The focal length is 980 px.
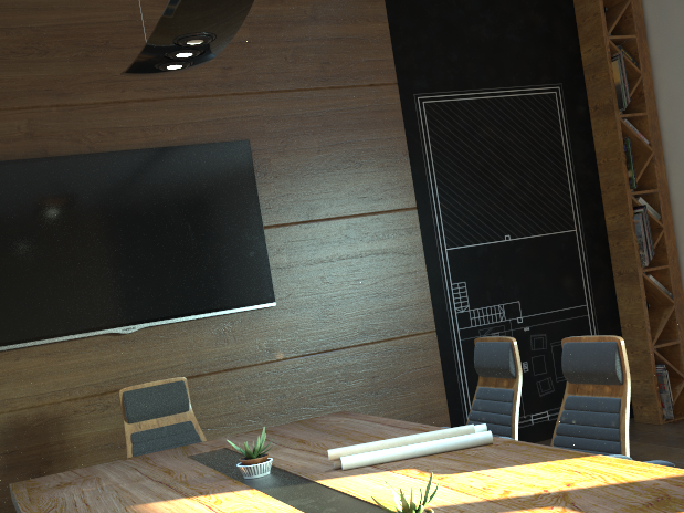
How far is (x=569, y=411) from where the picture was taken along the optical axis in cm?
424

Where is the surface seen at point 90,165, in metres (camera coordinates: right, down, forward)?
(-1.61, -0.58, 6.45)

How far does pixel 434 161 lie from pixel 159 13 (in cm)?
227

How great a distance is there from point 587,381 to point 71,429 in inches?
141

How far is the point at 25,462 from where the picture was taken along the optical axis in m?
6.22

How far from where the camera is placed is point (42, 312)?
626cm

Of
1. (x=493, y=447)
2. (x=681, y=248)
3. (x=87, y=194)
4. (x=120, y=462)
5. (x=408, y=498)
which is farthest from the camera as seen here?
(x=681, y=248)

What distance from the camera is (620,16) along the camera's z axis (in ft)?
25.3

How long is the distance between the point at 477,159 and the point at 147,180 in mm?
2609

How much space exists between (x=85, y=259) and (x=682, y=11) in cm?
475

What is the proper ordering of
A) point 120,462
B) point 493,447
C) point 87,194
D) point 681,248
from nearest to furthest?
point 493,447
point 120,462
point 87,194
point 681,248

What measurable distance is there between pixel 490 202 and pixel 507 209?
167 millimetres

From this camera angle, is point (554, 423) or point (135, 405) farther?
point (554, 423)

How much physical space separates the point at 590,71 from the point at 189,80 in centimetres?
321

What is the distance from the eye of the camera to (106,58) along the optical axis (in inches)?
261

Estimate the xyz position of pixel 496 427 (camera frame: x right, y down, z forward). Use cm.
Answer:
(77, 85, 480)

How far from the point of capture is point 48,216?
633cm

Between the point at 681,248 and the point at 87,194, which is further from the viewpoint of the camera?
the point at 681,248

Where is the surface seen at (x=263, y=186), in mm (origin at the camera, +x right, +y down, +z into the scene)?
(-544, -486, 6935)

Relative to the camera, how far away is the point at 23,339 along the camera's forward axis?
20.4ft

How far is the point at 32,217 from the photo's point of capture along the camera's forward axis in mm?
6293

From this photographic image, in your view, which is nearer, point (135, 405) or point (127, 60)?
point (135, 405)

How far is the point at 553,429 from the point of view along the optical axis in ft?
25.5
